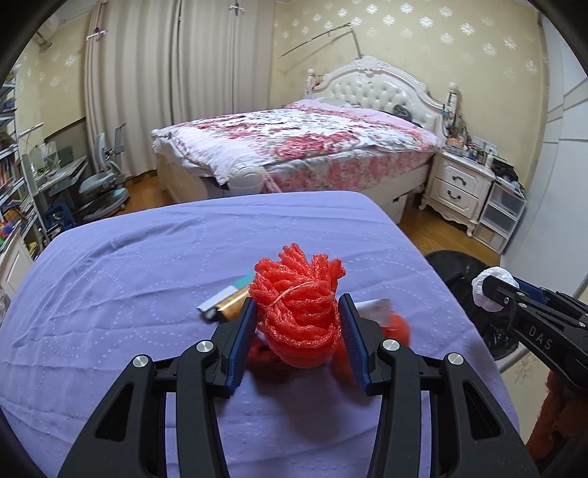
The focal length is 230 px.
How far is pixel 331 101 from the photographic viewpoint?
2106mm

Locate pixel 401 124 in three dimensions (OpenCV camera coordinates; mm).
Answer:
(803, -941, 1418)

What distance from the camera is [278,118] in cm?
134.9

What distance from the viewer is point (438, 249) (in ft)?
4.307

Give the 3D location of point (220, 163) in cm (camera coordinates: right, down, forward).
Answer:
(-21.7, -23.7, 58.2)

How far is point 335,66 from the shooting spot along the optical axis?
81.17 inches

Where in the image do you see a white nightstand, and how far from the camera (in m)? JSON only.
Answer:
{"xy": [458, 184], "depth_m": 1.361}

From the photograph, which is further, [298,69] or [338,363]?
[298,69]

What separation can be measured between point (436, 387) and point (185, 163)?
0.970m

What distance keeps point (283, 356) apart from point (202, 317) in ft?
0.438

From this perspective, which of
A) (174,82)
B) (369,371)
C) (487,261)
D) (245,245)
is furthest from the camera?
(174,82)

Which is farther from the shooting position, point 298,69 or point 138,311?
point 298,69

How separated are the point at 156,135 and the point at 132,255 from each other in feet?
5.946

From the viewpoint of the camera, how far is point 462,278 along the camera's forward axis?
39.6 cm

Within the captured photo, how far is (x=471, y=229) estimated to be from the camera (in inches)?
55.49

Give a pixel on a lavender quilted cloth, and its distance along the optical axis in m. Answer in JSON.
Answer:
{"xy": [154, 279], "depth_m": 0.236}

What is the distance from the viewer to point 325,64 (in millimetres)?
2137

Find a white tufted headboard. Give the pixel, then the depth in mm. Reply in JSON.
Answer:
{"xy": [375, 88], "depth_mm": 1793}

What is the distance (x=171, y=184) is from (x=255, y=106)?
1.871 meters

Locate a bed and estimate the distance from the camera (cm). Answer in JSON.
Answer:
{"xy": [294, 147], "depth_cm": 69.0}

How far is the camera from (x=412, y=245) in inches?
11.94
